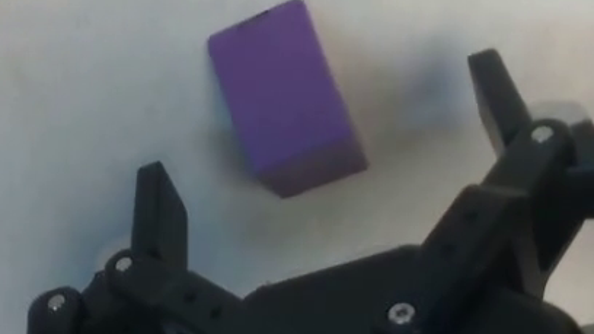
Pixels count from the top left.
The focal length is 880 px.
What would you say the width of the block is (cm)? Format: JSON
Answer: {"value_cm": 2.9}
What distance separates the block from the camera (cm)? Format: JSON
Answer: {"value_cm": 23.5}
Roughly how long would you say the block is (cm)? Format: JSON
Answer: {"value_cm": 5.3}
